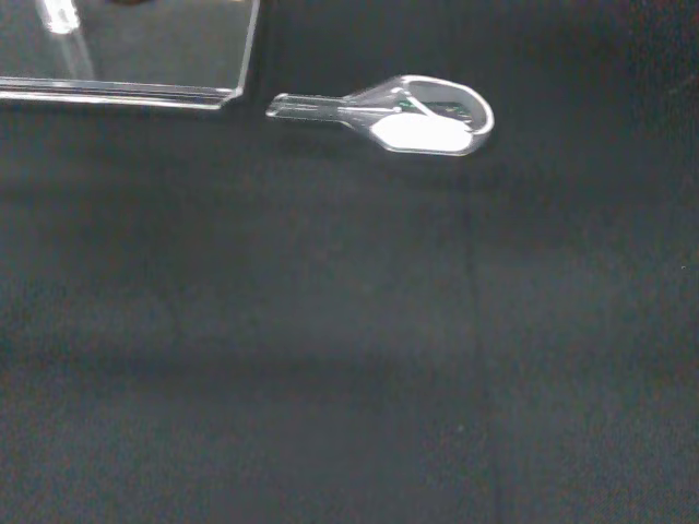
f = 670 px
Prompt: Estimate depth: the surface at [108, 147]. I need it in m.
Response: 0.315 m

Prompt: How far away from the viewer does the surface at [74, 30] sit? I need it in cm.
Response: 36.0 cm

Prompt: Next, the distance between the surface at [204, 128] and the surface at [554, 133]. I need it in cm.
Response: 17.3 cm

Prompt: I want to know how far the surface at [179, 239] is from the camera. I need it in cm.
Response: 28.6 cm

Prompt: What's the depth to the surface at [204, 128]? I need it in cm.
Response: 32.6 cm

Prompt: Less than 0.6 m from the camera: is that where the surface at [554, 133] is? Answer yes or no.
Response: Yes

